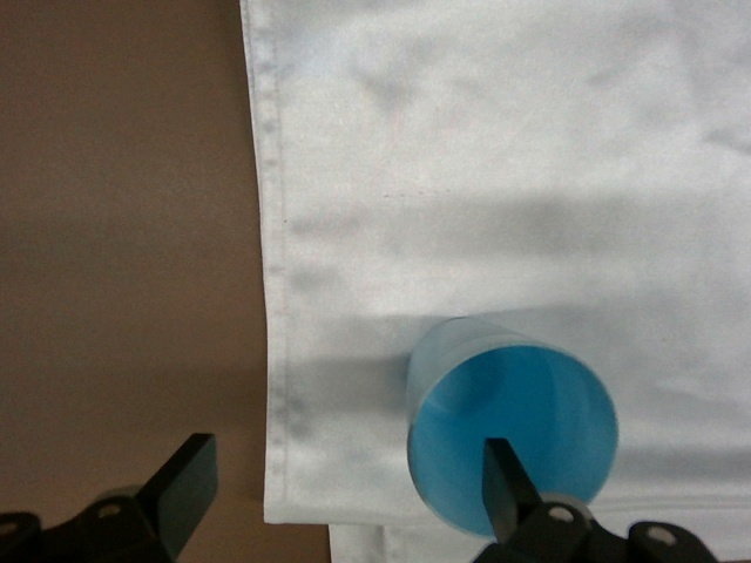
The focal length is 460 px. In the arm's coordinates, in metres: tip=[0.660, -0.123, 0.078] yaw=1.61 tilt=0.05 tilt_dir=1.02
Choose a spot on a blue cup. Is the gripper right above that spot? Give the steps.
Blue cup: pixel (484, 381)
Spot straight below the gripper: (353, 389)
Offset right in the picture ≈ 0.068 m
Offset up in the picture ≈ 0.001 m
Picture right, in the arm's axes = (cos(yaw), sin(yaw)) = (cos(1.61), sin(1.61)) = (-0.039, 0.999)
Picture up, in the arm's axes = (-sin(yaw), cos(yaw)) = (-0.999, -0.039)
Move = offset right × picture right + offset up × picture up = 0.068 × (-0.039, 0.999) + 0.001 × (-0.999, -0.039) = (-0.004, 0.068) m
New position = tip + move = (0.660, -0.123) + (-0.004, 0.068) = (0.656, -0.055) m
Length of the move = √((-0.004)² + 0.068²) = 0.068 m
Lined up (within 0.02 m)? 0.068 ≥ 0.02, so no
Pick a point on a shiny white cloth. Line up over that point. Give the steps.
Shiny white cloth: pixel (533, 164)
Spot straight below the gripper: (353, 389)
Offset right in the picture ≈ 0.093 m
Offset up in the picture ≈ 0.113 m
Picture right, in the arm's axes = (cos(yaw), sin(yaw)) = (cos(1.61), sin(1.61)) = (-0.039, 0.999)
Picture up, in the arm's axes = (-sin(yaw), cos(yaw)) = (-0.999, -0.039)
Move = offset right × picture right + offset up × picture up = 0.093 × (-0.039, 0.999) + 0.113 × (-0.999, -0.039) = (-0.117, 0.089) m
New position = tip + move = (0.660, -0.123) + (-0.117, 0.089) = (0.543, -0.034) m
Length of the move = √((-0.117)² + 0.089²) = 0.147 m
Lined up before moving (within 0.02 m)? 0.147 ≥ 0.02, so no
